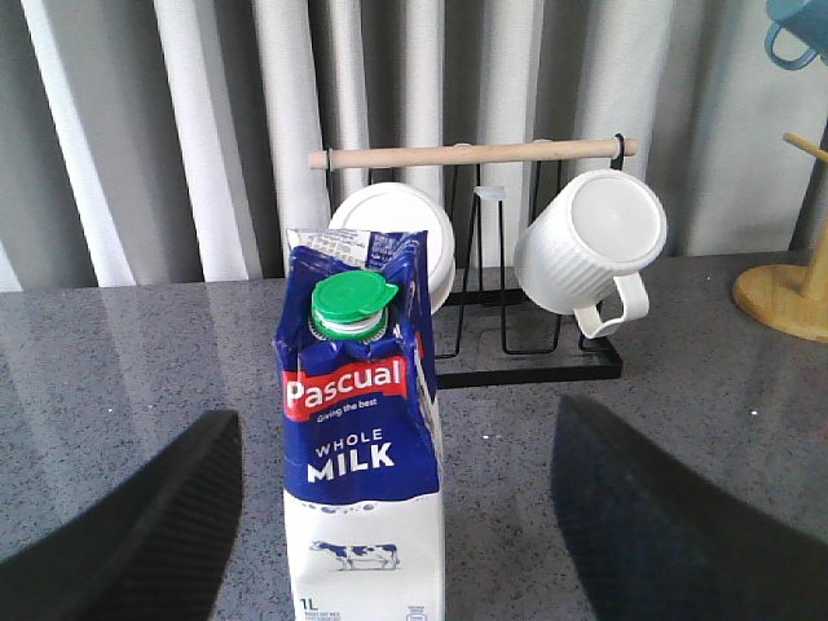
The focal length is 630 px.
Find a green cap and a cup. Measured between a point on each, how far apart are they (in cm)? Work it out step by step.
Green cap: at (352, 296), depth ≈ 24.5 cm
Cup: at (602, 229), depth ≈ 42.2 cm
Offset across the image ≈ 15.4 cm
Depth offset = 42.2 - 24.5 = 17.7 cm
Total distance = √(offset across the image² + depth offset²) = √(15.4² + 17.7²) = 23.5 cm
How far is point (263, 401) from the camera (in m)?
0.490
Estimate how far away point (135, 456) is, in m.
0.442
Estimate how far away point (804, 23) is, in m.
0.475
